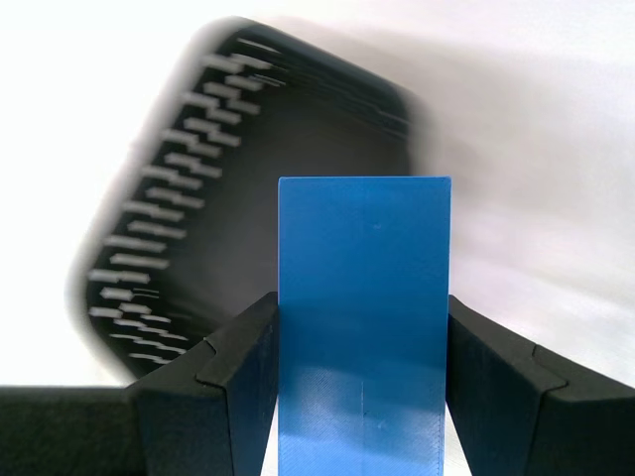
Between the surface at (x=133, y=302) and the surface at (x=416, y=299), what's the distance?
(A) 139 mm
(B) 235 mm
(B)
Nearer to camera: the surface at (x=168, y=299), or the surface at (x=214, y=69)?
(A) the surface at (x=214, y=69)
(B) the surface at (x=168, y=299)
(A)
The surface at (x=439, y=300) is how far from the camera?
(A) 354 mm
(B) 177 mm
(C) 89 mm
(C)
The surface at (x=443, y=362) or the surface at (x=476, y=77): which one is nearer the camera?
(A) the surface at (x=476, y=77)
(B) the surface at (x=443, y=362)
(B)
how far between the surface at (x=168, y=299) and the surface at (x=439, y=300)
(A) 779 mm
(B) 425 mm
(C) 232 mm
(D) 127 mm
(C)
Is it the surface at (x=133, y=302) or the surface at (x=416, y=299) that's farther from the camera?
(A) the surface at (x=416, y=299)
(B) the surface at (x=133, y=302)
(B)
